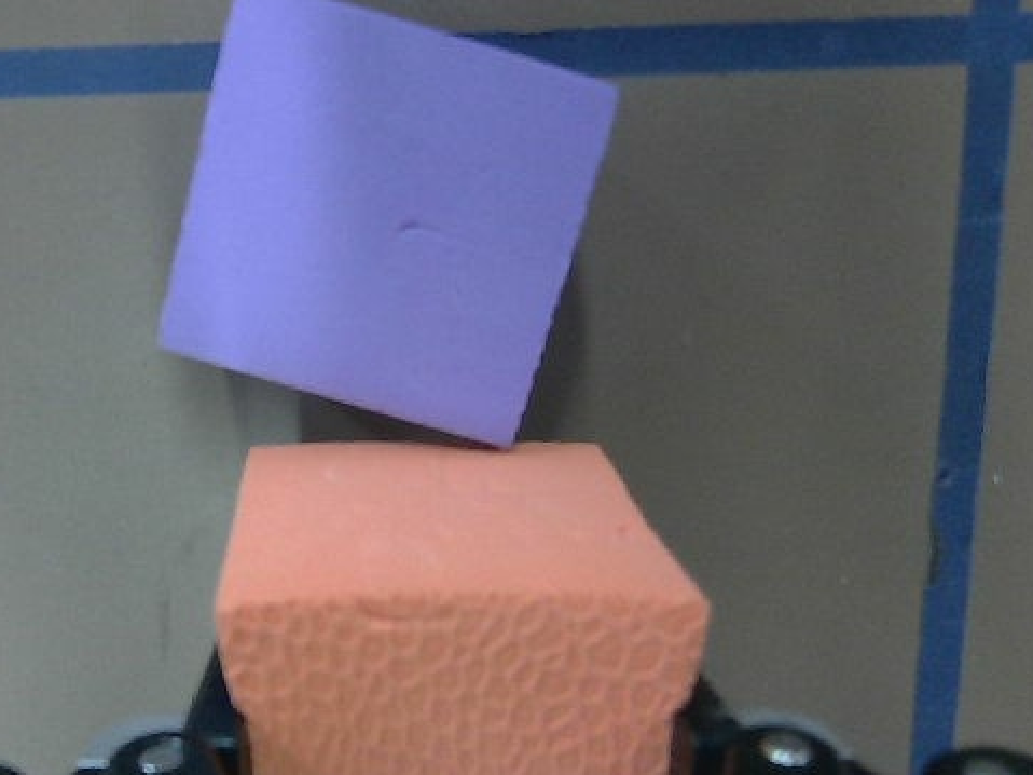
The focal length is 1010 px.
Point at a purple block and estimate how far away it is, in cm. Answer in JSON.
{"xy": [389, 240], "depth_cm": 15.5}
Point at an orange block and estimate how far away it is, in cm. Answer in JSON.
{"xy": [449, 566], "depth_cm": 12.5}
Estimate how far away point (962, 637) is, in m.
0.234
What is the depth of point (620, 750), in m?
0.122
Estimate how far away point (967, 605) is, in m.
0.233
